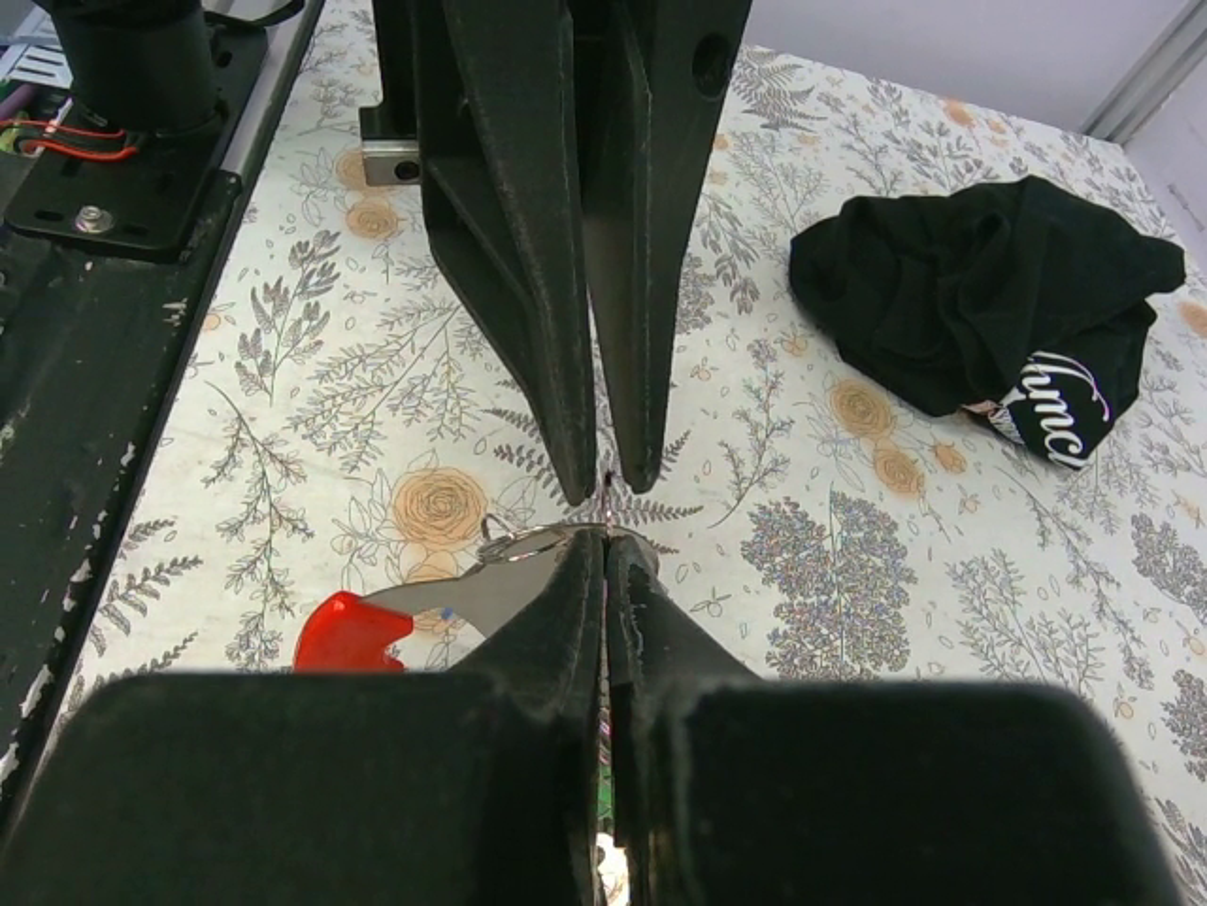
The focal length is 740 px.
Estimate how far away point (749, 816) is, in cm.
3.1
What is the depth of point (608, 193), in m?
0.147
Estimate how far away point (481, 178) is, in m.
0.155
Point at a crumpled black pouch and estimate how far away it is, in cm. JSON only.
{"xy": [972, 284], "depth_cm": 39.0}
